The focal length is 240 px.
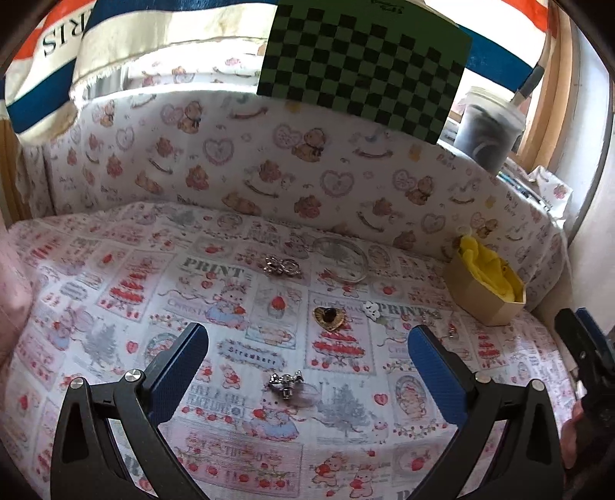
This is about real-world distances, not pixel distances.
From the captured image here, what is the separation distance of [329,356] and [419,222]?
19.8cm

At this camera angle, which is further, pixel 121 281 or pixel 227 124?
pixel 227 124

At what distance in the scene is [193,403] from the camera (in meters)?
0.105

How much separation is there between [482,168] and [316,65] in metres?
0.223

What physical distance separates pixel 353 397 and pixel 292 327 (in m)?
0.067

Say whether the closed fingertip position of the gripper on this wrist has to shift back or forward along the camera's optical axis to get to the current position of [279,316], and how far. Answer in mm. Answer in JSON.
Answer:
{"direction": "forward", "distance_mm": 41}

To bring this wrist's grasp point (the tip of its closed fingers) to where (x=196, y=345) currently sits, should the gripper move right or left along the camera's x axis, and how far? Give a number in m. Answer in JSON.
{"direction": "left", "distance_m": 0.048}

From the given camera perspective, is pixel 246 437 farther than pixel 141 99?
No

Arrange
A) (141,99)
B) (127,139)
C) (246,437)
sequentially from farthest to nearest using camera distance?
(127,139), (141,99), (246,437)

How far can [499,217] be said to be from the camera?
240mm

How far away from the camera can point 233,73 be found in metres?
0.242

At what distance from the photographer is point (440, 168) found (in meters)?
0.217

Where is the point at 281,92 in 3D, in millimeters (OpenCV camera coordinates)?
(-21, -139, 164)

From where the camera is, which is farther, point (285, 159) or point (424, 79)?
point (285, 159)

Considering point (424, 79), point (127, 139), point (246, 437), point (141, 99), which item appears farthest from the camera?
point (127, 139)

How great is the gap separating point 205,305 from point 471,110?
36.7 cm

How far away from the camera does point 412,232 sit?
0.898ft

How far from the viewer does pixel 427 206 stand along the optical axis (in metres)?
0.248

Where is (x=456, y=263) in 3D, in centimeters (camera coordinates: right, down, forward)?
(18.2, 0.8, 24.3)

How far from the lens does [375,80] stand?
0.495ft

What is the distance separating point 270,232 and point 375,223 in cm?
12.4

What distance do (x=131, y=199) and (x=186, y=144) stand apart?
12.2 centimetres

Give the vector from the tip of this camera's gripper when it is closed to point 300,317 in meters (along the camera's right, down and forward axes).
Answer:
(-0.004, 0.011, 0.046)

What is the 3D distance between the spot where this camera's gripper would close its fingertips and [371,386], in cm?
7.2

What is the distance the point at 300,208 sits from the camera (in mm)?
262

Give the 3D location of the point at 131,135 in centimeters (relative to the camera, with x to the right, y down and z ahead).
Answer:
(-20.7, -14.3, 19.5)

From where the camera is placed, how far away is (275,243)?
0.236 meters
